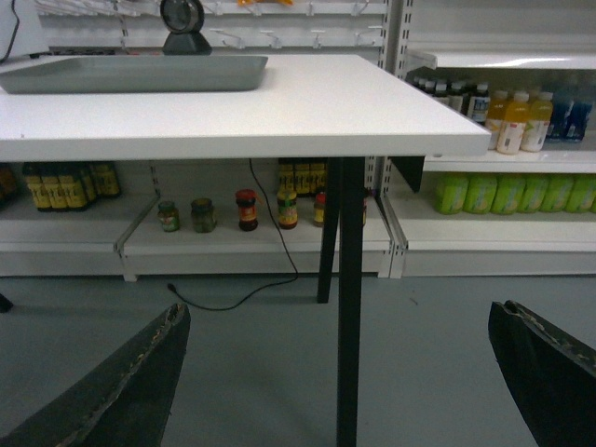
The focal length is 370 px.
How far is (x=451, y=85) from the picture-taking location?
3.859 feet

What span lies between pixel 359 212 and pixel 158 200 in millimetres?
1159

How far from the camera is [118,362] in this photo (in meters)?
0.075

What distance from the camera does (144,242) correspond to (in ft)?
4.077

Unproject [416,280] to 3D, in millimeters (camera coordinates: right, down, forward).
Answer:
(401, 177, 1320)

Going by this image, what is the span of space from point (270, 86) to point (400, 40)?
95.0cm

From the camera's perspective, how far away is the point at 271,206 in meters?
1.448

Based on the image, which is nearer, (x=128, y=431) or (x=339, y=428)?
(x=128, y=431)

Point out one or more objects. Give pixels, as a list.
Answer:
- white shelf [494,60]

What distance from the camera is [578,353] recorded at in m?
0.077

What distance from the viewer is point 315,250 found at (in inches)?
48.36

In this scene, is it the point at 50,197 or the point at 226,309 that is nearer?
the point at 226,309

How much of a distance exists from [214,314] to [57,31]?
1.085 metres

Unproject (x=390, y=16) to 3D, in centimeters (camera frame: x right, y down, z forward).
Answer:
(29.5, -72.9, 125.4)

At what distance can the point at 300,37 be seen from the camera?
49.81 inches

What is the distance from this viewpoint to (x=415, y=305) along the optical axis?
120.8cm

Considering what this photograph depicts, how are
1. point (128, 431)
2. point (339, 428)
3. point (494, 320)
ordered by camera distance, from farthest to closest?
point (339, 428)
point (494, 320)
point (128, 431)

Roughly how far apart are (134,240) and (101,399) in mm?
1304
